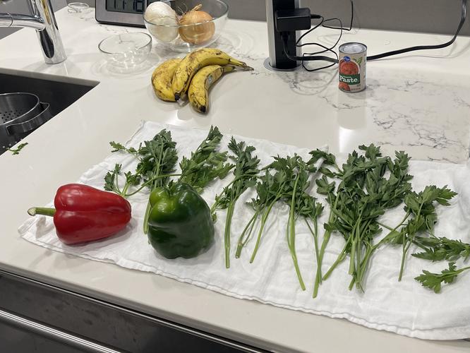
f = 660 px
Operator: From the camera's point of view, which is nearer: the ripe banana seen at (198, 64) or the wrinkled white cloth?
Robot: the wrinkled white cloth
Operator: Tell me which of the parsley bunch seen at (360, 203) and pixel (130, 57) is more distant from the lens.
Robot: pixel (130, 57)
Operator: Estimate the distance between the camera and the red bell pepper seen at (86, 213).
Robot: 861 millimetres
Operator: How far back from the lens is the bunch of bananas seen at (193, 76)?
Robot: 1183 millimetres
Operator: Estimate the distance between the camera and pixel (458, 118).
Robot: 1061 millimetres
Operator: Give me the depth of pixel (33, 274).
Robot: 866 millimetres
